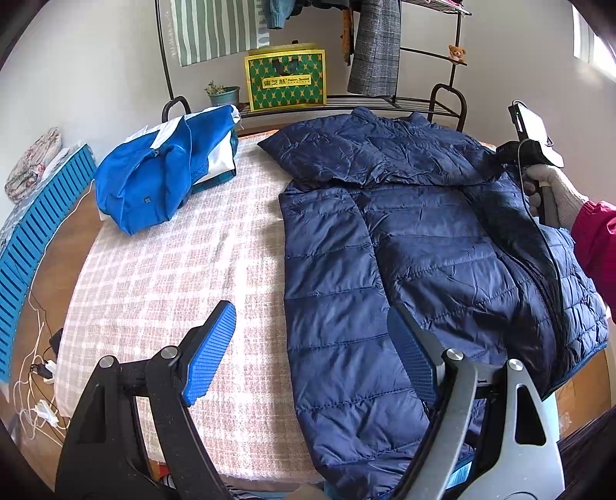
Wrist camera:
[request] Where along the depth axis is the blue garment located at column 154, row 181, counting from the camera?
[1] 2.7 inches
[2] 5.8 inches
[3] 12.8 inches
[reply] [3] 12.8 inches
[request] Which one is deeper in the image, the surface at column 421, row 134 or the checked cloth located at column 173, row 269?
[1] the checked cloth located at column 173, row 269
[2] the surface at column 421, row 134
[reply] [2] the surface at column 421, row 134
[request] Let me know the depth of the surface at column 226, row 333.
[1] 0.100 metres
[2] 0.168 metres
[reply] [1] 0.100 metres
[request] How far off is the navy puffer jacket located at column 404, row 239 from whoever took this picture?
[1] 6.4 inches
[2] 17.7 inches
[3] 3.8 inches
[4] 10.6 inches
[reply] [4] 10.6 inches
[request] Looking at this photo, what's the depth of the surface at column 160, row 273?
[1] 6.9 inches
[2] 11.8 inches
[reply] [2] 11.8 inches
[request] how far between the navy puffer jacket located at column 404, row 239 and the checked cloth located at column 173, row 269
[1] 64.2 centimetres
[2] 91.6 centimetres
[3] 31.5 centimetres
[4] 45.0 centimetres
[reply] [3] 31.5 centimetres
